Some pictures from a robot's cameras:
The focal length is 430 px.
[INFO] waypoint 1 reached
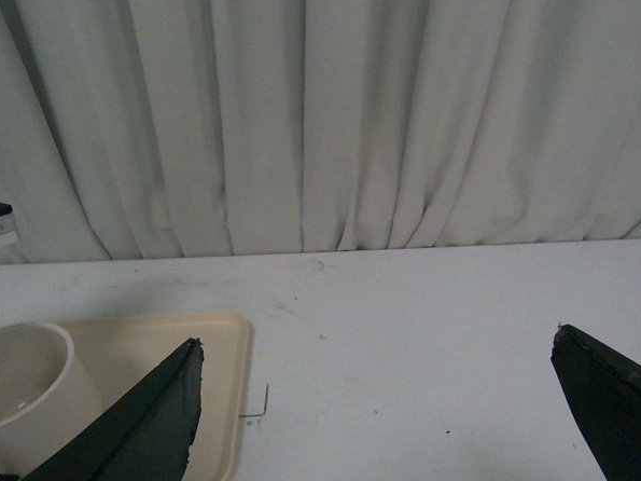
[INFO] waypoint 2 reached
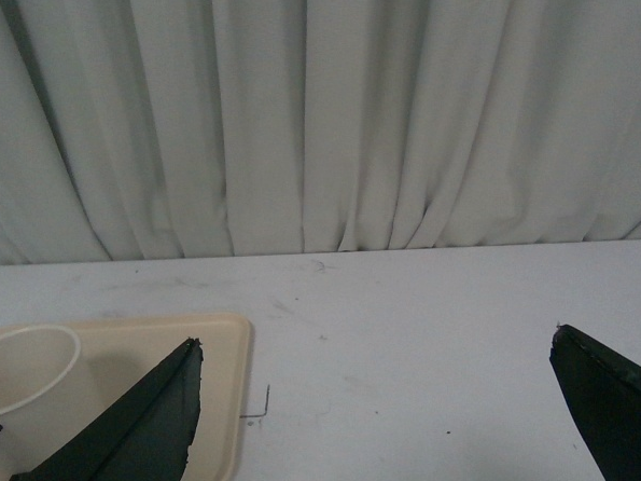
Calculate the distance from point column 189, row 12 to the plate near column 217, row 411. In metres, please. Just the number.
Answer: 0.39
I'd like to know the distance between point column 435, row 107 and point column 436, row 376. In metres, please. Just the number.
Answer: 0.30
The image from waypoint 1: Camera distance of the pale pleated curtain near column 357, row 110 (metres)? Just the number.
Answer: 0.48
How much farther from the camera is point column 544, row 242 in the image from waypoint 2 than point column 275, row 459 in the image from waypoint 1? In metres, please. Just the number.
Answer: 0.29
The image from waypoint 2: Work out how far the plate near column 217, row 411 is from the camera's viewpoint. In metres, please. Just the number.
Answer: 0.39
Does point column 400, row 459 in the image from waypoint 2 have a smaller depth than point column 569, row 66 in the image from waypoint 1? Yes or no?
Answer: Yes.
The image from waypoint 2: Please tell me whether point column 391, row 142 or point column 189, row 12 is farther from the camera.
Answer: point column 391, row 142
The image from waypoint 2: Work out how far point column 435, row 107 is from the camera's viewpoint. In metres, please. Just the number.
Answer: 0.49
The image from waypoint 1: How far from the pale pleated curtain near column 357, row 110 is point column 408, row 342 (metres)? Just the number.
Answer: 0.26
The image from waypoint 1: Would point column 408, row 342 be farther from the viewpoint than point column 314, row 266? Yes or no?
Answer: No.
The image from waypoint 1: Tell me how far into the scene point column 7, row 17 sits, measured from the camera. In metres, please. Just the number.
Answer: 0.44
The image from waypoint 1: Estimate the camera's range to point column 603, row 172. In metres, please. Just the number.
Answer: 0.55
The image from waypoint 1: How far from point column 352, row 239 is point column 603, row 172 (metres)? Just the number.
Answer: 0.34
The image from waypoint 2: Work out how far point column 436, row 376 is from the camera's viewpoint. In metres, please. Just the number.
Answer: 0.42
